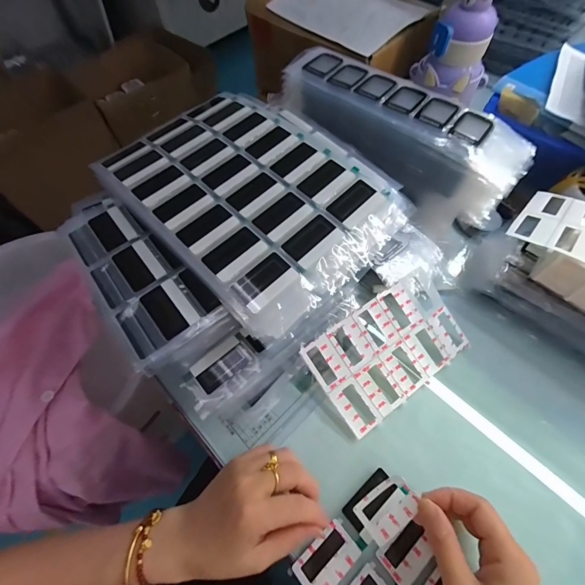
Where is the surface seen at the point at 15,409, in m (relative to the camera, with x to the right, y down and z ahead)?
(-0.422, 0.177, 0.462)

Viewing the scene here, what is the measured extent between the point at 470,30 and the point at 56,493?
3.049 feet

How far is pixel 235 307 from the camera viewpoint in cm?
26.0

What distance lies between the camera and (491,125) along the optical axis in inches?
13.24

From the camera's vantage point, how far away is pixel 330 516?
281 millimetres

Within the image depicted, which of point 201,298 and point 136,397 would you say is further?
point 136,397

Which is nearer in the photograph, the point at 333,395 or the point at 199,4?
the point at 333,395

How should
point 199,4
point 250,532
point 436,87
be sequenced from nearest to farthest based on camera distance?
point 250,532 → point 436,87 → point 199,4

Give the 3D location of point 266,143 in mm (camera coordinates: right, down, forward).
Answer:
(-29, -170, 346)

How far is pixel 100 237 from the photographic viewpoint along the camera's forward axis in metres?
0.313

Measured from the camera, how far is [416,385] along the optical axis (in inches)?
13.14

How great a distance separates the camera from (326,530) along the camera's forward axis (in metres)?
0.274

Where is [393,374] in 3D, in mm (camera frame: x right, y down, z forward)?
(111, 90, 334)

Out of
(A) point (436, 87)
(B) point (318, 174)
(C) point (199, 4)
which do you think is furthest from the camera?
(C) point (199, 4)

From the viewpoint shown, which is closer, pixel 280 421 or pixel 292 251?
pixel 292 251

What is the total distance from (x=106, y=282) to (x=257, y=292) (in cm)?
15.3

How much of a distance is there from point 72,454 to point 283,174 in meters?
0.538

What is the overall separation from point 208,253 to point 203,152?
13.6 centimetres

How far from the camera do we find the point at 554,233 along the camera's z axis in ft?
1.001

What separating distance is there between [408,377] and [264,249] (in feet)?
0.689

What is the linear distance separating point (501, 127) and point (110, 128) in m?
1.728

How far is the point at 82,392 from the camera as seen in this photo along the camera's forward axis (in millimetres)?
490

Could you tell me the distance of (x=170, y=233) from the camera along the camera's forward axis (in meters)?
0.295
